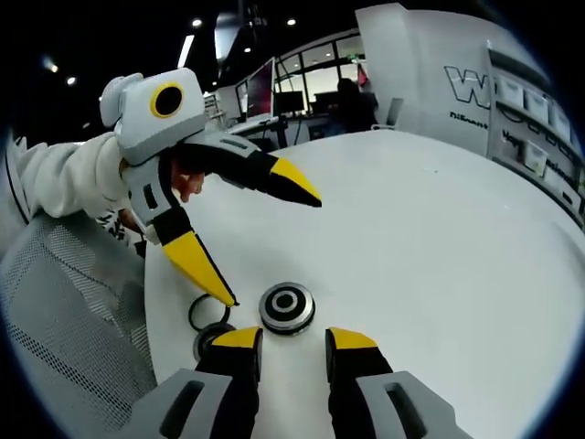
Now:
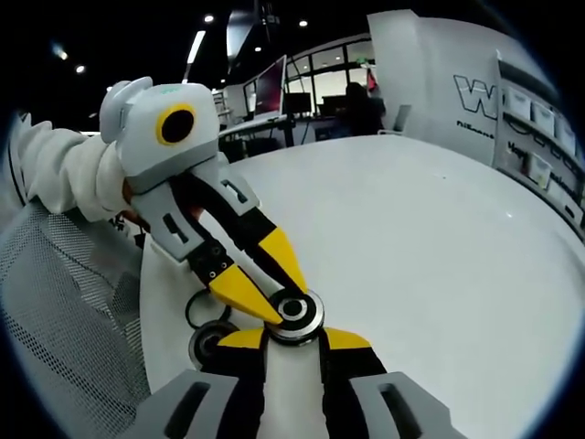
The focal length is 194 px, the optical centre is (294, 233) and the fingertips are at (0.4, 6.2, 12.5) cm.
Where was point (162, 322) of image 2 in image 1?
[167, 326]
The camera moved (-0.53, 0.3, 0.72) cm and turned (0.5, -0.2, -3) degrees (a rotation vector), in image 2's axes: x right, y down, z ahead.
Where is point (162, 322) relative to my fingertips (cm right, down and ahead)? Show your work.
Match in image 1: (167, 326)
Lens distortion: too large to triangulate
Depth by eye ≈ 13.4 cm
Right of the camera ≈ -12.2 cm
Down from the camera ≈ 8.2 cm
From the fingertips = (right, down, depth) − fingertips = (-12.2, 8.2, 13.4) − (0.4, 6.2, 12.5) = (-12.6, 2.0, 0.9) cm
Would closing now pinch that exact spot? no
